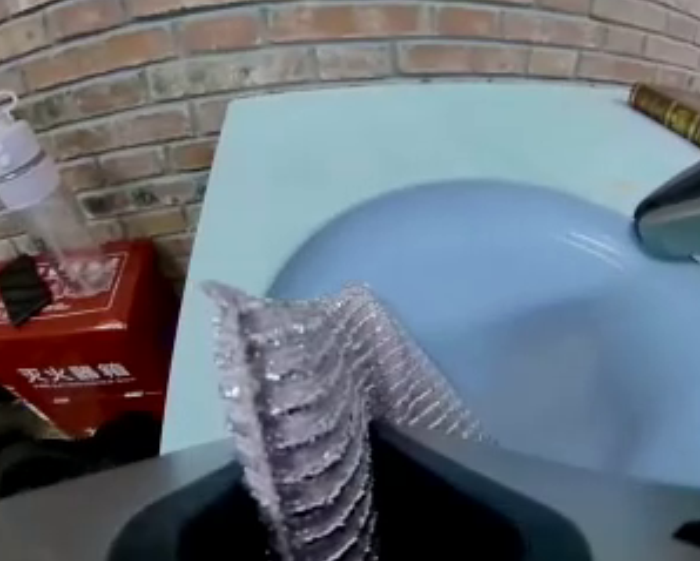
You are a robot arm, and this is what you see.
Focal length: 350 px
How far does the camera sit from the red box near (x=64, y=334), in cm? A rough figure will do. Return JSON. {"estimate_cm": 45}
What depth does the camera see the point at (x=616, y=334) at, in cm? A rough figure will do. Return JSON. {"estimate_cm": 17}
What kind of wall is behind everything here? It's a brick wall with pale mortar lines between the bricks.
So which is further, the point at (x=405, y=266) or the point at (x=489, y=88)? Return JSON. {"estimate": "point at (x=489, y=88)"}
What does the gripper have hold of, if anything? A silvery-grey, ridged cloth
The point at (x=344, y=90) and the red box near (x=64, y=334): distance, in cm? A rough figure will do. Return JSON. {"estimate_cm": 56}
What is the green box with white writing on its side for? The box with white writing is actually red, and its lettering marks it as a fire extinguisher box.
